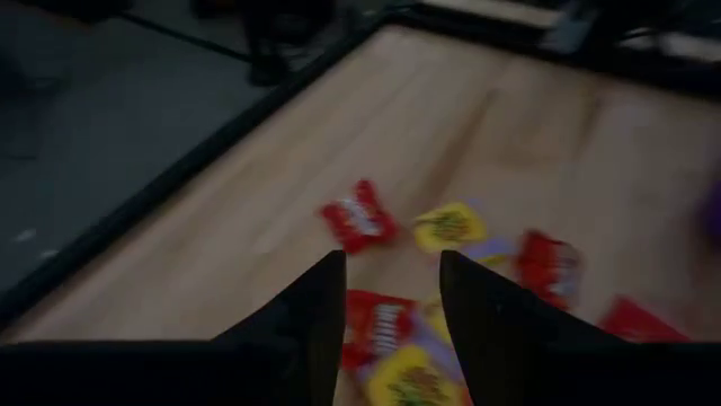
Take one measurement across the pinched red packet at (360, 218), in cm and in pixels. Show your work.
Physical size ≈ 5.9 cm
Edges: (333, 235), (381, 206)
Size in the image = √((381 - 333)² + (235 - 206)²) = 56 px
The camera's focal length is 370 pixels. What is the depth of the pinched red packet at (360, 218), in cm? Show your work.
Depth = focal length · physical size / size in the image = 370 · 5.9 / 56 = 39.0 cm
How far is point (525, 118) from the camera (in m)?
0.501
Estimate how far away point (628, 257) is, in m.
0.359
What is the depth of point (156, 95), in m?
2.100
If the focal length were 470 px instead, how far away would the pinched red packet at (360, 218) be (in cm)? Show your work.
Depth = focal length · physical size / size in the image = 470 · 5.9 / 56 = 49.5 cm
